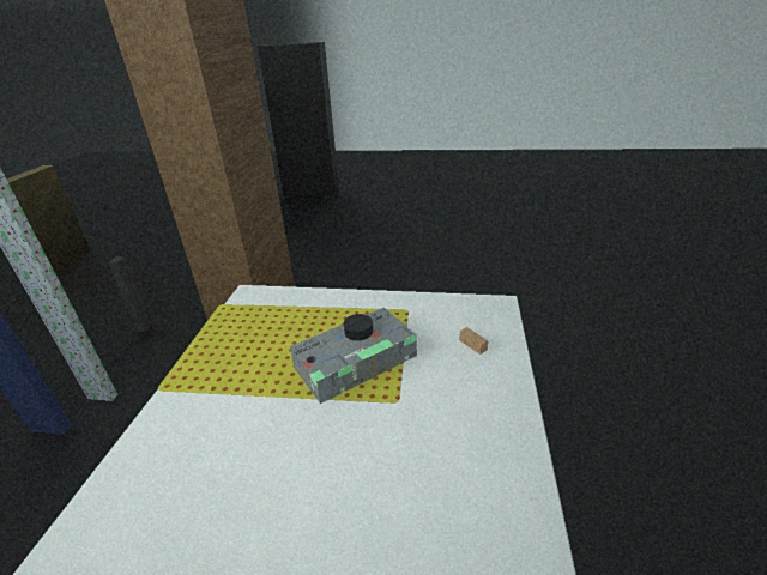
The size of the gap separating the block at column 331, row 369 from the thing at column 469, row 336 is 97 mm.
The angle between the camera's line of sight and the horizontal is 32°.
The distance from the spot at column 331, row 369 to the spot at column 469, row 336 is 279 mm.
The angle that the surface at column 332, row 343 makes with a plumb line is 90°.
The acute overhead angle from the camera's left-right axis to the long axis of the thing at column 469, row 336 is 54°.
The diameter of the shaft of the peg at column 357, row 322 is 54 mm.
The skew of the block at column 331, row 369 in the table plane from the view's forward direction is 58°.
